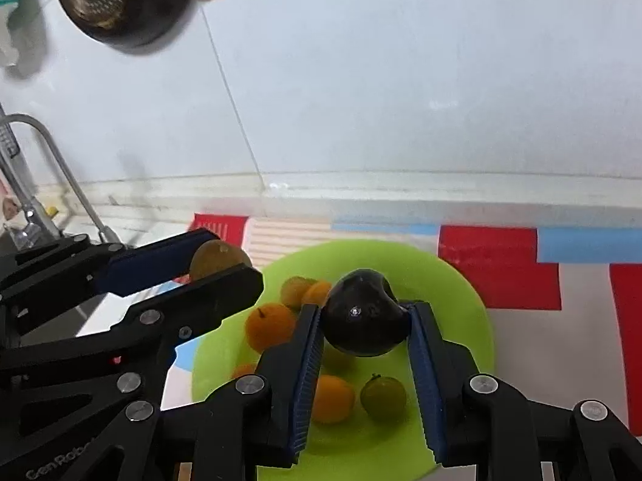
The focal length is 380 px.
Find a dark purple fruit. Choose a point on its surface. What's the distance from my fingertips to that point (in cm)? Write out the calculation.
Where the fingertips would meet: pixel (368, 316), depth ≈ 12.9 cm
Dark purple fruit: pixel (366, 321), depth ≈ 11.0 cm
Ahead = object depth - fingertip depth = 11.0 - 12.9 = -1.9 cm
Right of the fingertips ≈ -0.1 cm
Down from the fingertips ≈ -0.4 cm
Distance = sqrt(ahead^2 + right^2 + down^2) = sqrt((-1.9)^2 + (-0.1)^2 + (-0.4)^2) = 1.9 cm
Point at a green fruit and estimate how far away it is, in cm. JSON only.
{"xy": [382, 397], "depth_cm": 20.2}
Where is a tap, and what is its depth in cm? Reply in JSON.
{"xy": [65, 166], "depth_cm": 33.5}
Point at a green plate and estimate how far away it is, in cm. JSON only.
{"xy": [457, 300], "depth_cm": 25.9}
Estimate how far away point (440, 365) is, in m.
0.087
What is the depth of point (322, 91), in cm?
29.9
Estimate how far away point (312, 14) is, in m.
0.257
